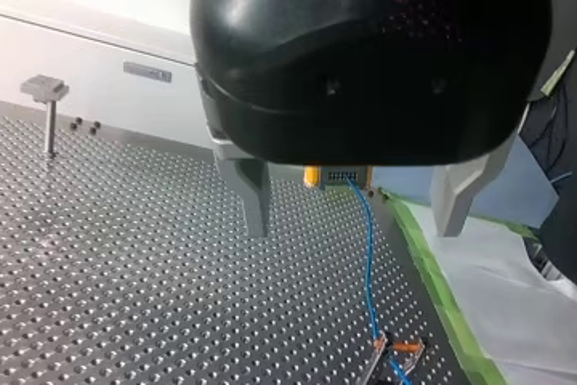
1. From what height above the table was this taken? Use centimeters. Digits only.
35.0
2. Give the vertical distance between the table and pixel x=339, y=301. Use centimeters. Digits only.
0.0
